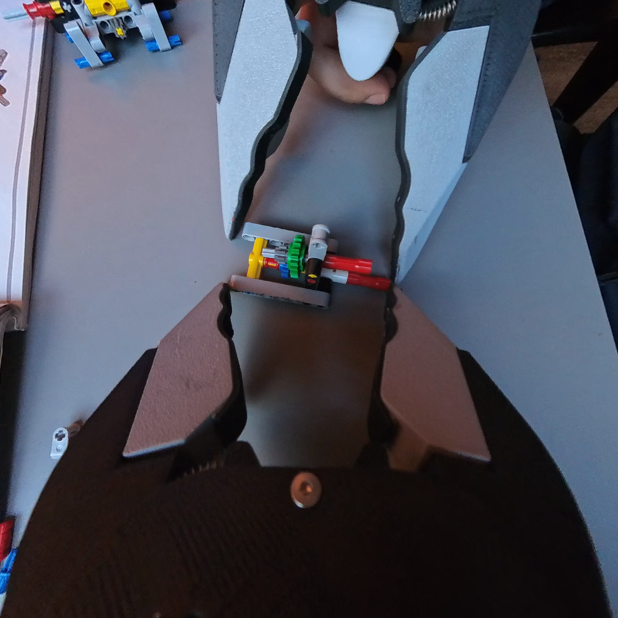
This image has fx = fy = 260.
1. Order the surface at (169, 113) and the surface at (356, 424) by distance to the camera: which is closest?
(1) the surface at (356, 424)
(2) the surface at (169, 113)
1
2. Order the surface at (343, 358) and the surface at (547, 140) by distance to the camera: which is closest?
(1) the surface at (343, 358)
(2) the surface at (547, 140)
1
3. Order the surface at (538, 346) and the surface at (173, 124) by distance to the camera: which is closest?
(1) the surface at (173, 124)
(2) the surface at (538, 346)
2
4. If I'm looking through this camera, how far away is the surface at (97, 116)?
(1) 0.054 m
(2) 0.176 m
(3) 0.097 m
2
